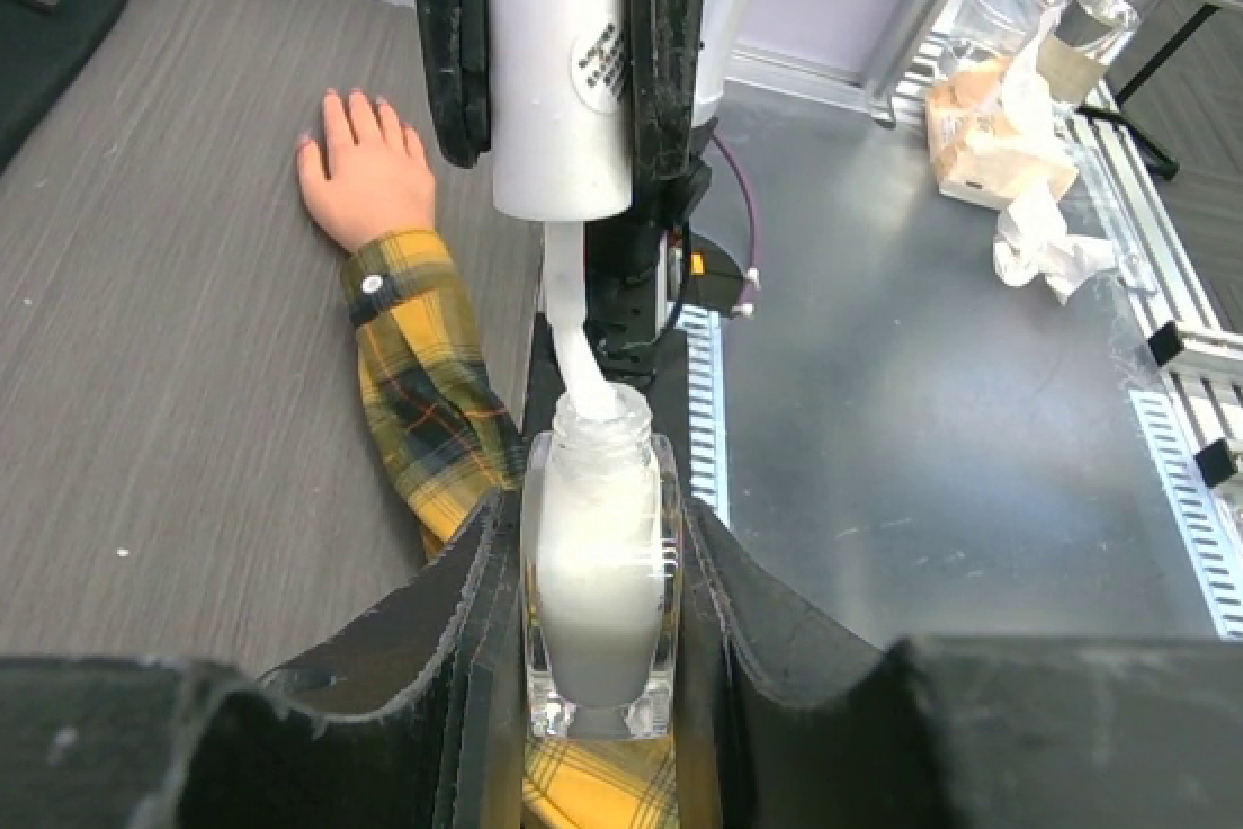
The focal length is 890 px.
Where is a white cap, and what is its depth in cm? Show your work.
Location: (559, 68)
Edge pixels: (491, 71), (622, 67)
Size in the image = sqrt((622 - 491)^2 + (71 - 67)^2) = 131 px
Physical size ≈ 1.4 cm
Depth = focal length * physical size / size in the image = 890 * 1.4 / 131 = 9.5 cm
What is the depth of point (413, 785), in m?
0.058
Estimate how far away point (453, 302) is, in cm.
50.7
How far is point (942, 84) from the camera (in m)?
0.833
